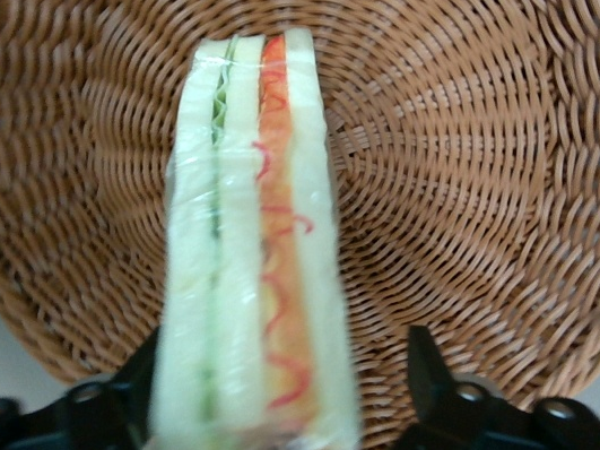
Operator: Which horizontal direction in the frame leads the round reddish-brown woven wicker basket seen at (507, 147) to the triangular white-bread sandwich?
(A) left
(B) right
Robot: A
Operator: Considering only the image's vertical axis, to reach the round reddish-brown woven wicker basket seen at (507, 147), which way does the triangular white-bread sandwich need to move?
(A) up
(B) down
Robot: A
Operator: The round reddish-brown woven wicker basket seen at (507, 147) is the goal; which way does the triangular white-bread sandwich move relative to the camera: farther or closer?
(A) closer
(B) farther
Robot: B
